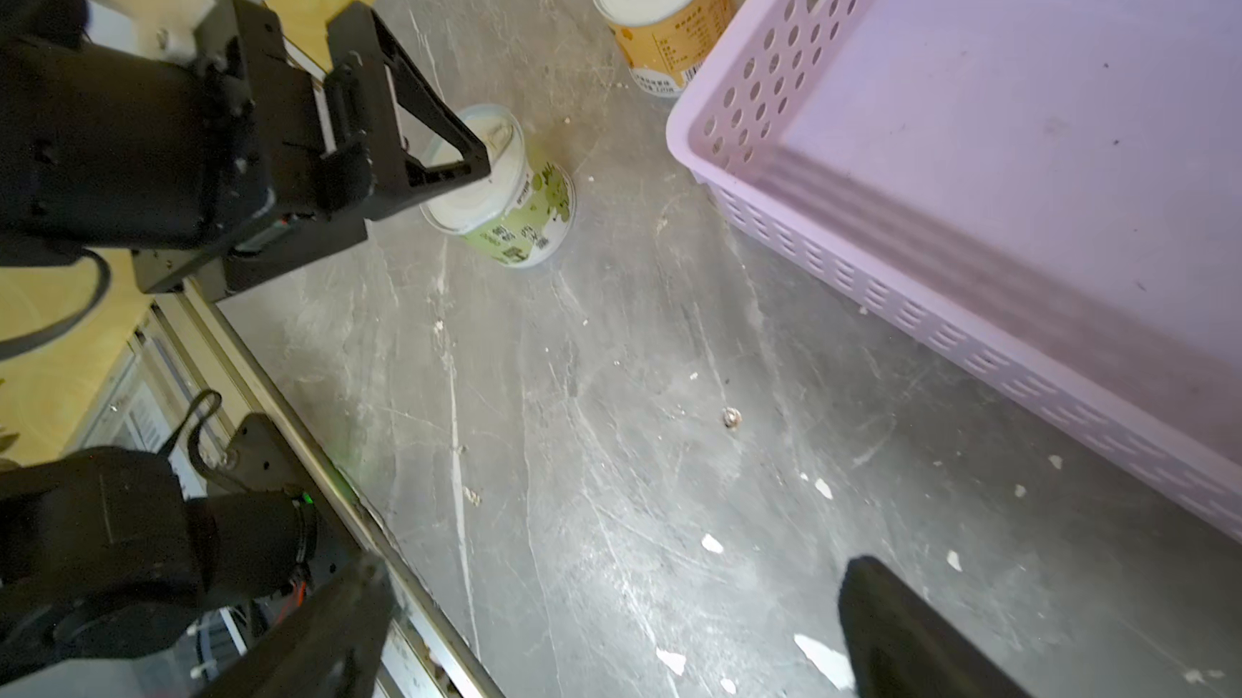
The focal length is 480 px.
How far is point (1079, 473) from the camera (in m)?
0.20
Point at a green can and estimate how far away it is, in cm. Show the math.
Pixel: (512, 212)
Opposite edges: (474, 247), (527, 147)
Size in the image = sqrt((527 - 474)**2 + (247 - 147)**2) = 113 px
Real size ~ 6.1 cm
Depth = focal length * real size / size in the image = 480 * 6.1 / 113 = 25.9 cm
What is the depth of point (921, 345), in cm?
22.7
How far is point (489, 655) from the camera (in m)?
0.27
